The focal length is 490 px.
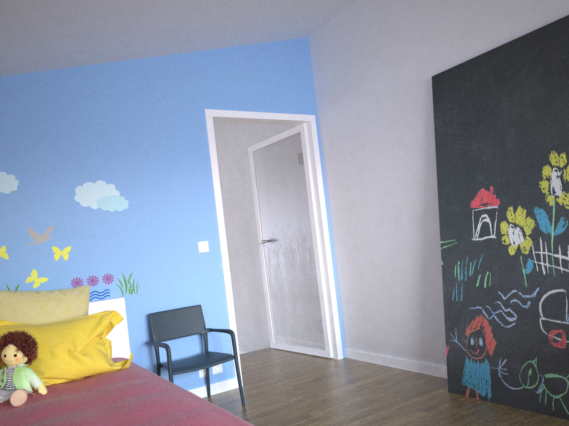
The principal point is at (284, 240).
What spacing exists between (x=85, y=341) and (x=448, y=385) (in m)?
2.15

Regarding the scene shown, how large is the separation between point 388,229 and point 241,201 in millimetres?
2357

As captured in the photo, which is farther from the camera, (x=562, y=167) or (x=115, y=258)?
(x=115, y=258)

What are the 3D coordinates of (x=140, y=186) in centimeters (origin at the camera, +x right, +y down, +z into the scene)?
(-100, -38, 344)

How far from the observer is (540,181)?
2.57m

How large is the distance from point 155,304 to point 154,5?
190cm

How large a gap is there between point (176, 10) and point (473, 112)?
1.85 meters

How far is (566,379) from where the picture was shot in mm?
2455

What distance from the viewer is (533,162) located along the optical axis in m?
2.61

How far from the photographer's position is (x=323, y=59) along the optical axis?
4171mm

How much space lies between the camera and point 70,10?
2.48m

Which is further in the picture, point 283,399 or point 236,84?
point 236,84

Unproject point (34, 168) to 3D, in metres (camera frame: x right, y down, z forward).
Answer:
(-1.57, -0.45, 3.09)

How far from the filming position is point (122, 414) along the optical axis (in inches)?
73.1

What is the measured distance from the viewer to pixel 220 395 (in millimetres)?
3557

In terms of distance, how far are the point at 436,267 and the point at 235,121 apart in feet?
6.37

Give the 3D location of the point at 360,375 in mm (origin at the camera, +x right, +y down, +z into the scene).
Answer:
(568, 1010, 3655)

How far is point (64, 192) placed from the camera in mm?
3175

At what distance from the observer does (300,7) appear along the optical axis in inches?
138

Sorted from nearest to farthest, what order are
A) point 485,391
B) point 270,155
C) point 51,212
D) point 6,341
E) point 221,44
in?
point 6,341
point 485,391
point 51,212
point 221,44
point 270,155

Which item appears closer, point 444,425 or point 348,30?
point 444,425

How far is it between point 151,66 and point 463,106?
7.10 ft

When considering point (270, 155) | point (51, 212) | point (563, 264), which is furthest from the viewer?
point (270, 155)
